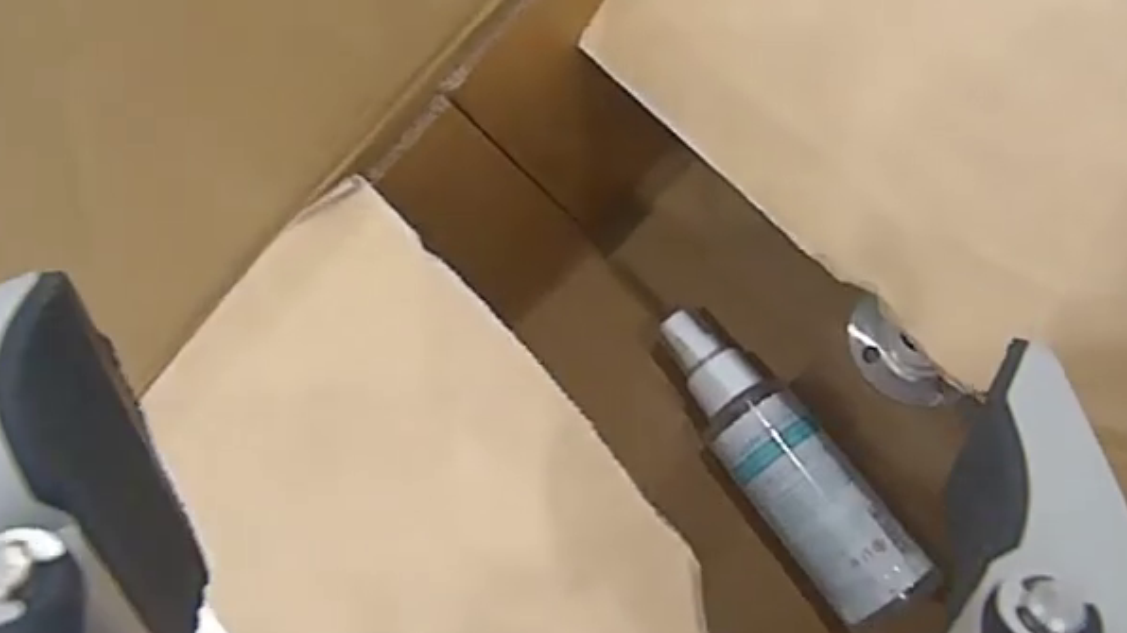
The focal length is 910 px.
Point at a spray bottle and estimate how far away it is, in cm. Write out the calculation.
Pixel: (804, 499)
Edge pixels: (670, 313), (897, 608)
Size in pixels = √((897 - 670)² + (608 - 313)²) = 372 px
True size ≈ 13.7 cm
Distance = focal length × true size / size in pixels = 910 × 13.7 / 372 = 33.5 cm
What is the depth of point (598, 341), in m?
0.40
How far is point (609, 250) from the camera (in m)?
0.40
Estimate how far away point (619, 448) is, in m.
0.39
